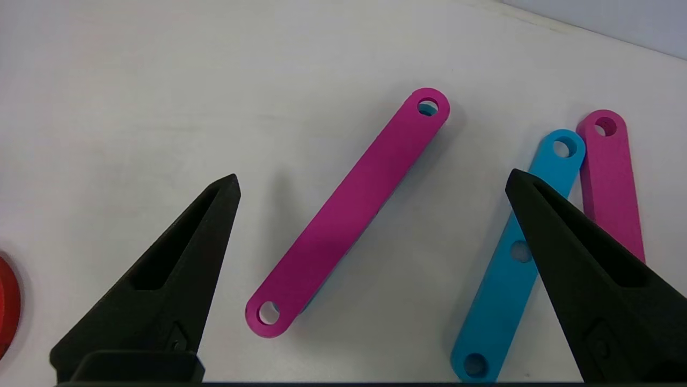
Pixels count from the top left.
Q1. How far is the point at x=446, y=220 away from the loose light-blue bar at x=512, y=258? No need to be exact.
A1. 32mm.

Q2. How far does the point at x=346, y=131 sit from the loose pink bar at x=348, y=213? No need to be exact.
A2. 44mm.

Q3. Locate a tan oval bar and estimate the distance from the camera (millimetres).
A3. I don't see a tan oval bar.

